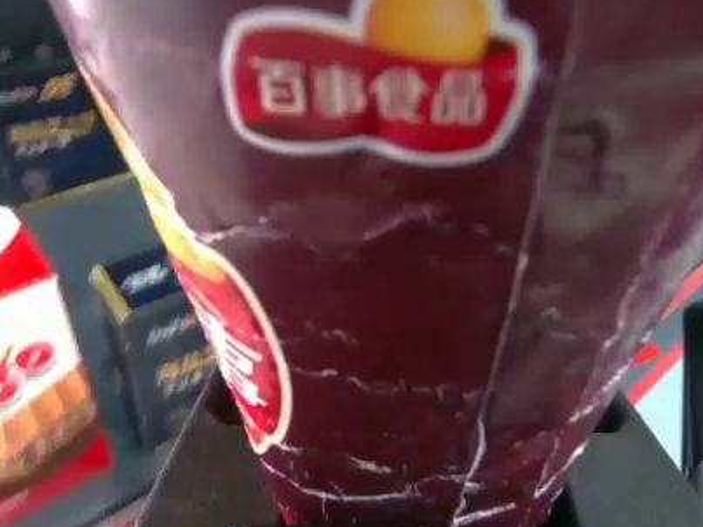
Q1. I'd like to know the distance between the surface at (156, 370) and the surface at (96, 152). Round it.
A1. The distance is about 14 centimetres.

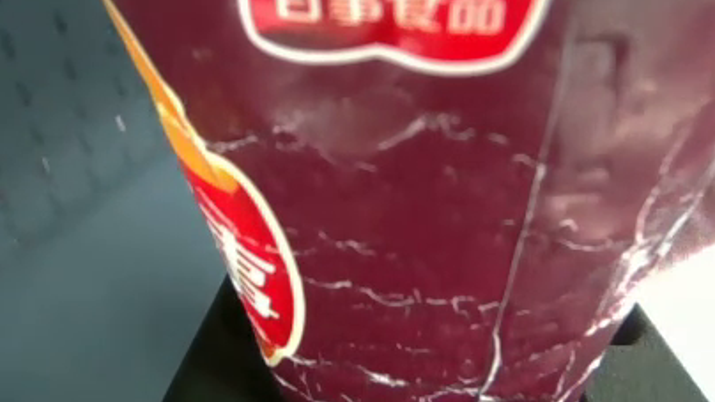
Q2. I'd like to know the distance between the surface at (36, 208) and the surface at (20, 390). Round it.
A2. The distance is about 9 centimetres.

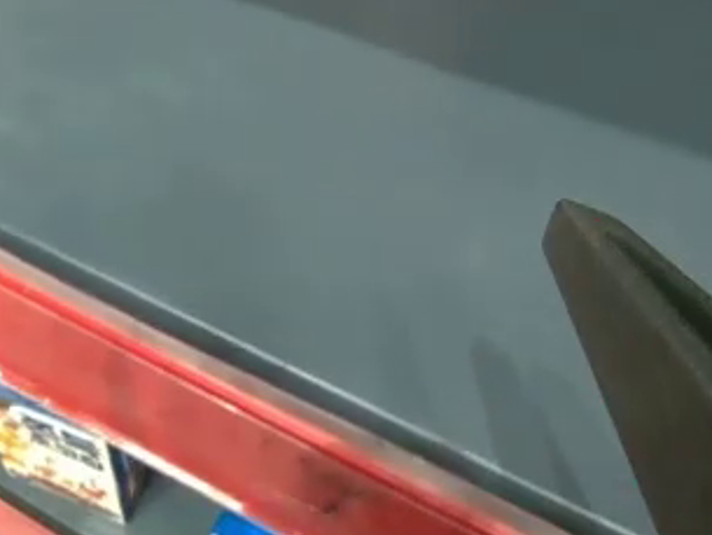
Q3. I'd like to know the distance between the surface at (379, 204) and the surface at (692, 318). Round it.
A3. The distance is about 11 centimetres.

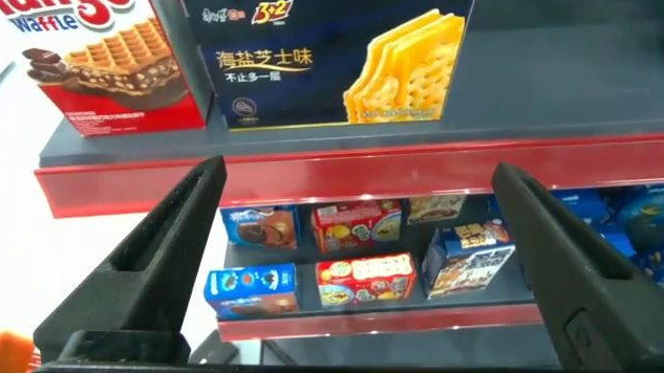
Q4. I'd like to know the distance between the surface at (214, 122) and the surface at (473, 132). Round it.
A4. The distance is about 18 centimetres.

